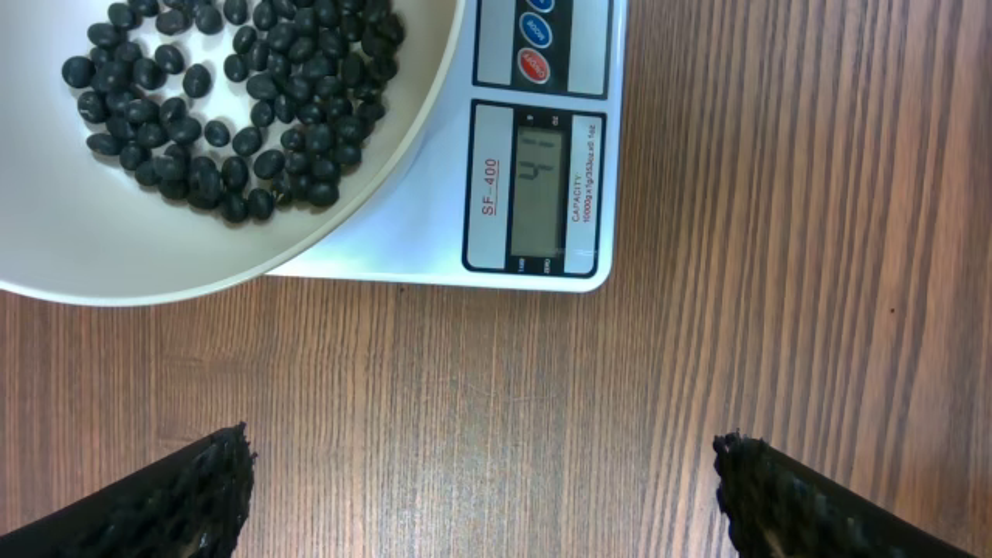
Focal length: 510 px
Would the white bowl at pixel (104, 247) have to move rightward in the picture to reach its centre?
Yes.
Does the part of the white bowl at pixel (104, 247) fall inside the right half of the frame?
No.
